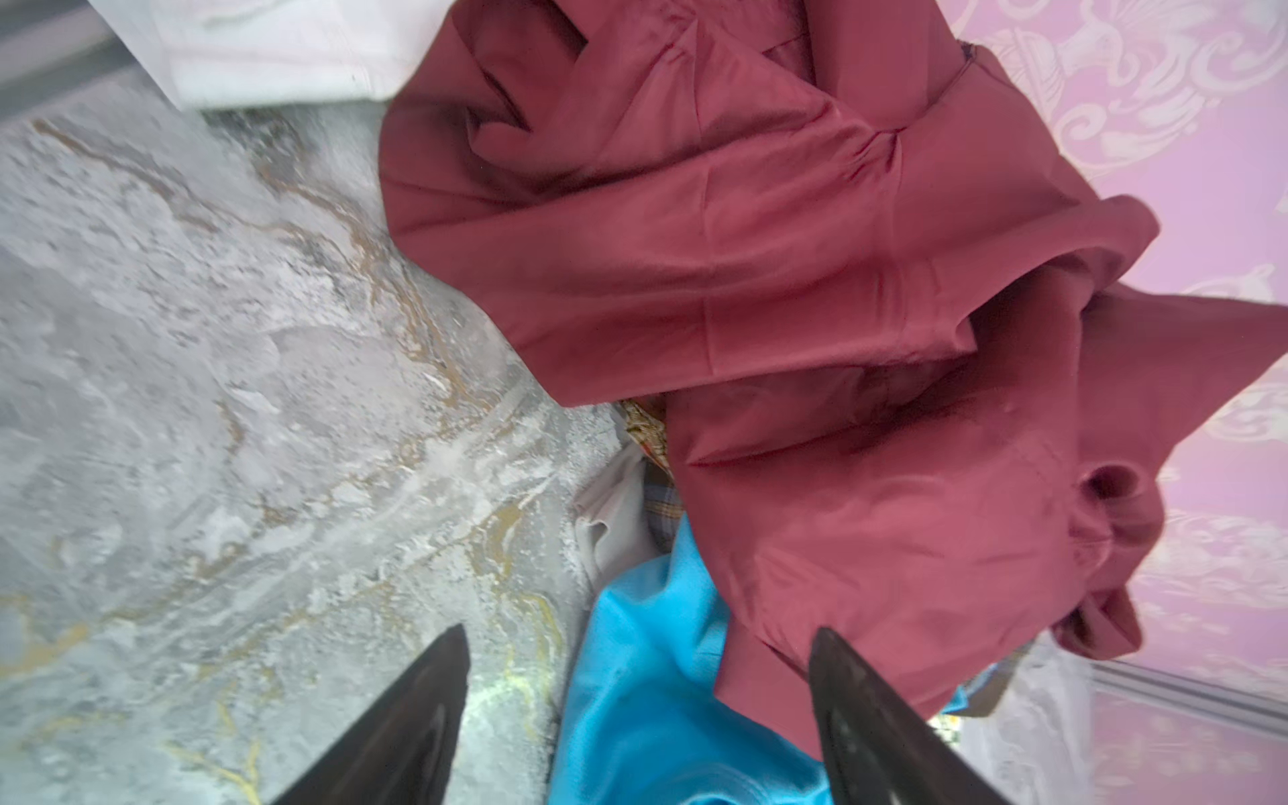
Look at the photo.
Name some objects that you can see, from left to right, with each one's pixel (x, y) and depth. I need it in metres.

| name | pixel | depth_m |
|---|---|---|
| white cloth | [200, 54] | 0.145 |
| white cloth | [613, 536] | 0.218 |
| bright blue cloth | [644, 723] | 0.202 |
| plaid cloth | [663, 511] | 0.231 |
| dark red cloth | [920, 411] | 0.181 |
| white cloth | [1035, 747] | 0.531 |

